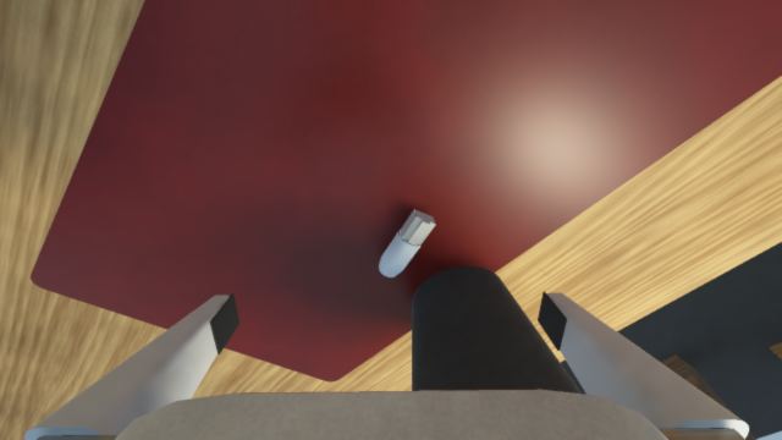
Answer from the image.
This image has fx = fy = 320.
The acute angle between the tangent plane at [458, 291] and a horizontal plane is 82 degrees.
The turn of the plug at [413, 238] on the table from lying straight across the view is 62 degrees.
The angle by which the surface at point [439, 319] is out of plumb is 8 degrees.
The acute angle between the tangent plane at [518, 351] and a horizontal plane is 82 degrees.
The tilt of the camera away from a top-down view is 37 degrees.
